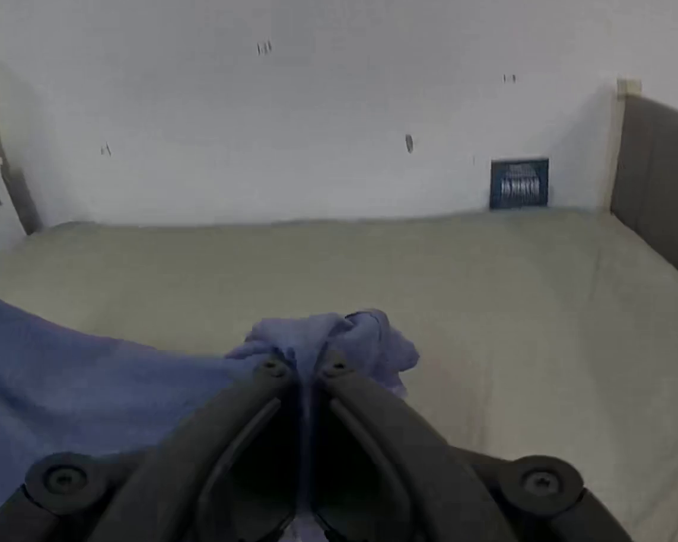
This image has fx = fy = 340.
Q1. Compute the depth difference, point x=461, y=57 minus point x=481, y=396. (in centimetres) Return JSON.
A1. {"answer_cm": 23.4}

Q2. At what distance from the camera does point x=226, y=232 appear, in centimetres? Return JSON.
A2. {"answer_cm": 92.1}

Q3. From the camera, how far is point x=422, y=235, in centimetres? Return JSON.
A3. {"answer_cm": 79.4}

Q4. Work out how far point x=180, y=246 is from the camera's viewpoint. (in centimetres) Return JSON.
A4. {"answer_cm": 86.9}

